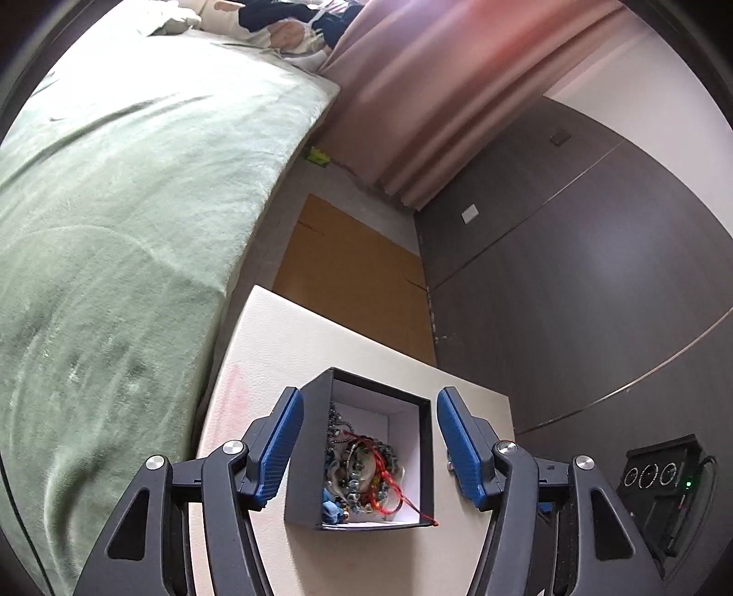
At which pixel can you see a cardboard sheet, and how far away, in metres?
(353,257), 1.106 metres

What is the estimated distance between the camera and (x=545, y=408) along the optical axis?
2.110ft

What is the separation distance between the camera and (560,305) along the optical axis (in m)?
0.711

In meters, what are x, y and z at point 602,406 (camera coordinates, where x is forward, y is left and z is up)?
(0.501, -0.586, -0.219)

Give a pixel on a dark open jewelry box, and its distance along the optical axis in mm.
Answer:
[306, 454], 174 mm

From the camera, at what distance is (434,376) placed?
350mm

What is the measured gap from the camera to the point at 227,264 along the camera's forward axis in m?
0.252

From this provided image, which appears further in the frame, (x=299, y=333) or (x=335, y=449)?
(x=299, y=333)

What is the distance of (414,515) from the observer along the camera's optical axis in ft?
0.615

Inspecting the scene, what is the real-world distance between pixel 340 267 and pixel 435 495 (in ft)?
2.891

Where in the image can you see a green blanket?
(115, 229)

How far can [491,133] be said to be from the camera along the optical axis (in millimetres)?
1163

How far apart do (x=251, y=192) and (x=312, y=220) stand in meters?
0.786

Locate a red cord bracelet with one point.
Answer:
[383, 477]

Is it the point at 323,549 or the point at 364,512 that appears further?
the point at 364,512

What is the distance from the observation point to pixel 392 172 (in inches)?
54.79

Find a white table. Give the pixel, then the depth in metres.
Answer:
(275, 349), 0.236 metres

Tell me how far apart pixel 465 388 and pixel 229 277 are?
1.089ft

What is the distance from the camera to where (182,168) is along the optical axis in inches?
10.22

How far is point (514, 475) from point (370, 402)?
0.611ft

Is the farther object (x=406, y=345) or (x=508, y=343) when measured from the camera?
(x=406, y=345)

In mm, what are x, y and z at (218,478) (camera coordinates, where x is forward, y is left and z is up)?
(60, 41, -43)
